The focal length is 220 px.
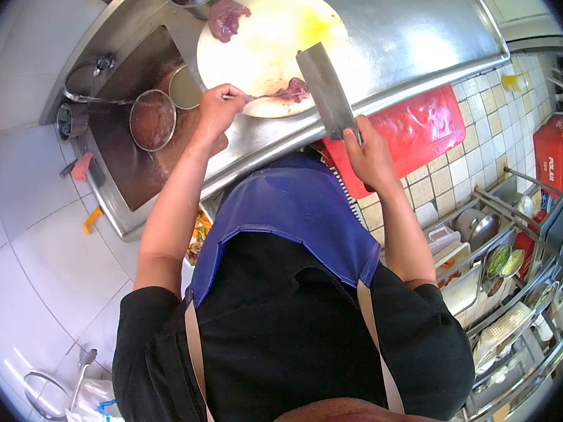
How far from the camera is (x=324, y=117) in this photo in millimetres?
407

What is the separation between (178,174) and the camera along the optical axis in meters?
0.339

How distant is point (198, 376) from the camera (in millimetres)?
134

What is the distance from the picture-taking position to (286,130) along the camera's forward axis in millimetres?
553

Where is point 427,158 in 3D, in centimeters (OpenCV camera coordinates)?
(63.5, -21.7, 76.3)

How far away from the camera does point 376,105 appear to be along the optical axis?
45.7 centimetres

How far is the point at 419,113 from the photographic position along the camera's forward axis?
69.0 centimetres

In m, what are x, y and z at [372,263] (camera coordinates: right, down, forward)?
(0.099, 0.058, 0.218)

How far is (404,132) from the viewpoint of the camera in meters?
0.734

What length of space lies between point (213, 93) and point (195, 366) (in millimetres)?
413

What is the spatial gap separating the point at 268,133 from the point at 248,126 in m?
0.066

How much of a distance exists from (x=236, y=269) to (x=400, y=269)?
317 mm

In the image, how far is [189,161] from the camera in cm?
34.5

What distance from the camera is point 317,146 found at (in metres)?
0.864

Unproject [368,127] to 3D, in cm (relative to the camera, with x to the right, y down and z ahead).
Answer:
(15.3, -14.3, 33.7)
